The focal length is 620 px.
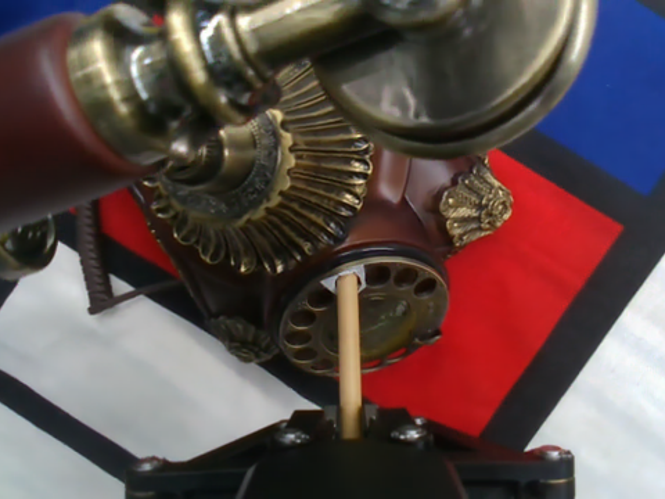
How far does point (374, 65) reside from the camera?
0.110m

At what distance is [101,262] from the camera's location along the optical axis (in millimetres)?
389

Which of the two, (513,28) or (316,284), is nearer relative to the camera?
(513,28)

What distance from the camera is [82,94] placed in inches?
4.15

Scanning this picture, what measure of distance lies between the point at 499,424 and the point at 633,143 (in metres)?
0.179

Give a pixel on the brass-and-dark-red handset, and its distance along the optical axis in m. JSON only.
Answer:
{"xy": [79, 112], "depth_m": 0.106}

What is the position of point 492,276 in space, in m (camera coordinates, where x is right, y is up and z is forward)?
(0.093, -0.016, 0.360)

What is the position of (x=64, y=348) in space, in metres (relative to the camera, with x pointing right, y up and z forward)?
(-0.170, -0.063, 0.410)

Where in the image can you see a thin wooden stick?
(349, 345)

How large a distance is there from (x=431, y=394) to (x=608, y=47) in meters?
0.220

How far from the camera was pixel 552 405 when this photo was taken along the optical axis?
36.5cm

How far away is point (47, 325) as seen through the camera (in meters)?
0.409

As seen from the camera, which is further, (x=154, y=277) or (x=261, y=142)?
(x=154, y=277)

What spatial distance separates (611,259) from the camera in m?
0.347

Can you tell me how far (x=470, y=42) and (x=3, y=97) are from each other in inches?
3.11

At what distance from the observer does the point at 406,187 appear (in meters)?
0.303

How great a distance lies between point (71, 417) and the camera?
1.366 feet

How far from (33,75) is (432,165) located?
0.222m

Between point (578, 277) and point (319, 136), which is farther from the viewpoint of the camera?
point (578, 277)
